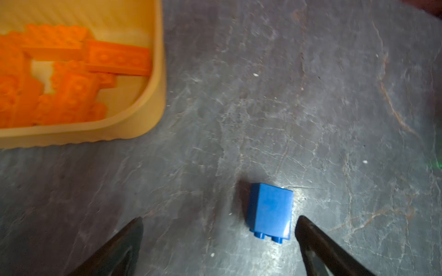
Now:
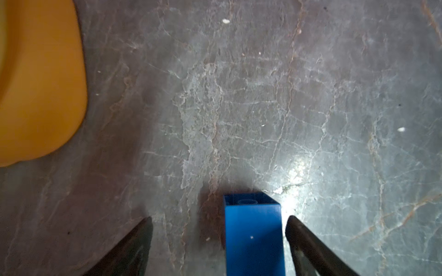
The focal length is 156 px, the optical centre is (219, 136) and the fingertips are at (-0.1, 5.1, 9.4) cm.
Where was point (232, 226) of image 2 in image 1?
[262, 200]
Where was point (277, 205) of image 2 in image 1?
[291, 192]
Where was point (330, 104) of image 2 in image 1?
[319, 138]
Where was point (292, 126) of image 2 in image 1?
[293, 147]
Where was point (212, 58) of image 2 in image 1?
[245, 96]
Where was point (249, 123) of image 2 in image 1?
[265, 140]
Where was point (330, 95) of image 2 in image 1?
[319, 131]
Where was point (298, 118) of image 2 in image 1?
[298, 143]
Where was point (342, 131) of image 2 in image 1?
[326, 156]
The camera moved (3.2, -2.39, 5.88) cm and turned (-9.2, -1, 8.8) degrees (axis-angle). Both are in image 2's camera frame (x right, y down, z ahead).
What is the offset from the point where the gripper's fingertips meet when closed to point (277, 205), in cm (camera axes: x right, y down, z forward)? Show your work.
In image 1: (291, 192)
Lens distortion: small
With the camera's turn undone = (291, 192) rotated by (9.2, 1, -8.8) degrees = (297, 154)
Disparity in y = 154 − 205 = -51 px
Pixels from centre = 154 − 136 = 18 px
Depth = (focal length × move down − pixels from centre × move ahead) / disparity = (156 × (-2.39) − 18 × 5.88) / (-51) = (-372.84 − 105.84) / (-51) = -478.68 / (-51) = 9.4 cm
Right of the camera ≈ 3.5 cm
Down from the camera ≈ 3.9 cm
From the fingertips = (right, down, depth) − fingertips = (3.5, 3.9, 9.4) − (-0.1, 5.1, 9.4) = (3.6, -1.2, 0.0) cm
Would the fingertips close on that exact spot? maybe
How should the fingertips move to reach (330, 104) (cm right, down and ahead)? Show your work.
In image 1: (319, 138)
Lens distortion: small
With the camera's turn undone = (319, 138) rotated by (9.2, 1, -8.8) degrees = (322, 97)
Disparity in x = 322 − 330 = -8 px, too small to triangulate
Estimated depth ≈ 12.8 cm
Right of the camera ≈ 9.2 cm
Down from the camera ≈ -2.5 cm
From the fingertips = (right, down, depth) − fingertips = (9.2, -2.5, 12.8) − (-0.1, 5.1, 9.4) = (9.3, -7.6, 3.4) cm
Would the fingertips close on that exact spot? no
